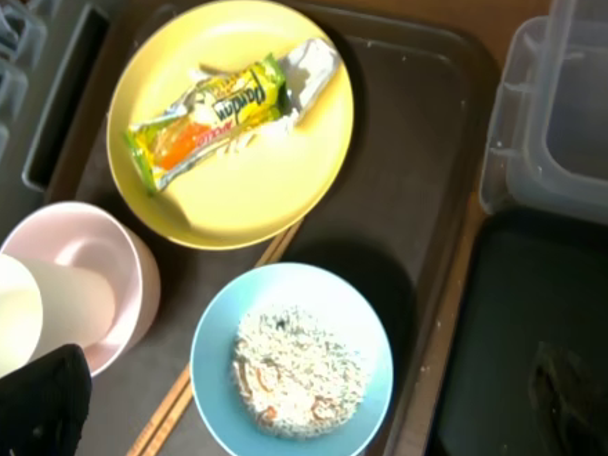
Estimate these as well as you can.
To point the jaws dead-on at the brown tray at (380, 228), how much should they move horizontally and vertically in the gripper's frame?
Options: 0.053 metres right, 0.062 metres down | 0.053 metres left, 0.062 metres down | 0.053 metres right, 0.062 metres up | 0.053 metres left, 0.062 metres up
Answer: 0.053 metres right, 0.062 metres down
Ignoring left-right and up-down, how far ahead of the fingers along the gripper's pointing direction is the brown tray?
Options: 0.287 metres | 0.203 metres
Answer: 0.203 metres
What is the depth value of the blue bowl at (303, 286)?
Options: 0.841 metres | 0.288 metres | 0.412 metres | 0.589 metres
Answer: 0.288 metres
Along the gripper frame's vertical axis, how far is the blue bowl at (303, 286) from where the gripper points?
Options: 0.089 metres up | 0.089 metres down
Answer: 0.089 metres down
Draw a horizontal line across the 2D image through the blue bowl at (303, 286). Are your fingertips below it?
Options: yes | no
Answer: yes
